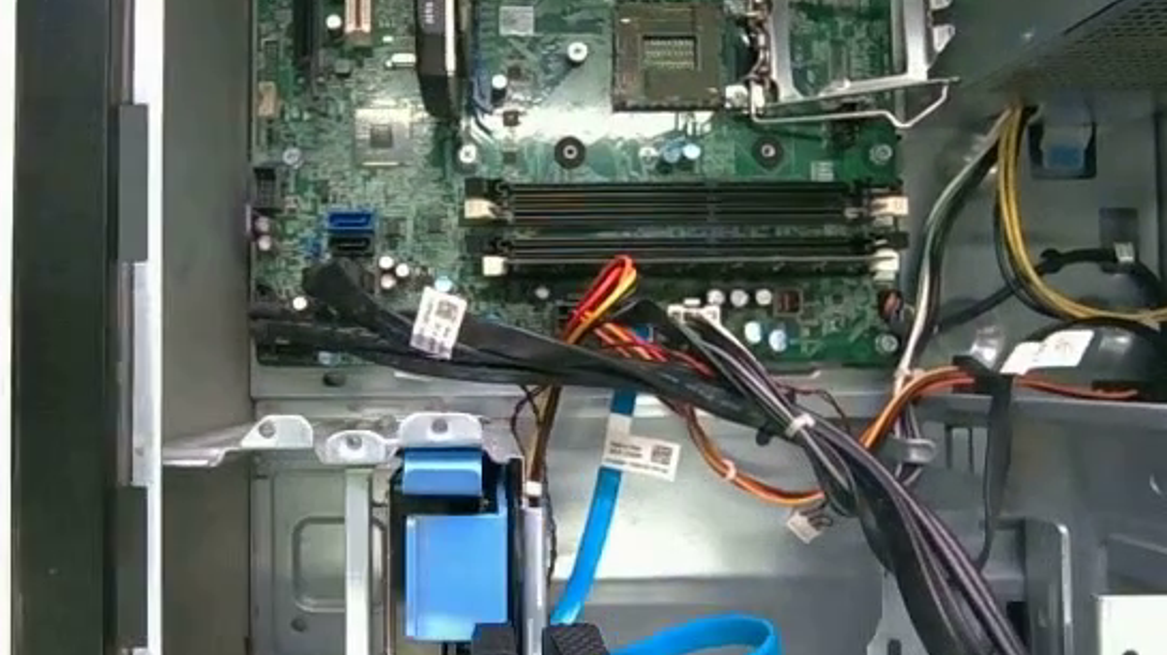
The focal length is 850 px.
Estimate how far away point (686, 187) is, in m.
0.313
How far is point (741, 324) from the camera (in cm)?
31.6
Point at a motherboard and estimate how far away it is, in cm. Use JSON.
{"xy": [521, 80], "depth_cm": 32.3}
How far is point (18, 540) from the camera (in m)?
0.161
